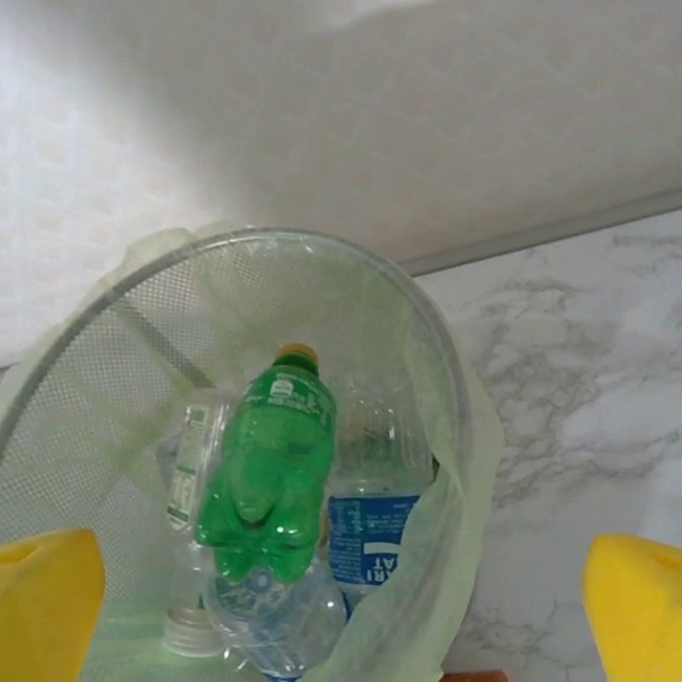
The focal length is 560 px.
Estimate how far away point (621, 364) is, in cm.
51.1
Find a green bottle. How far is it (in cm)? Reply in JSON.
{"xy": [259, 519], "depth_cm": 24.1}
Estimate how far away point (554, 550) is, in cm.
45.1
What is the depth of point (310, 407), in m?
0.297
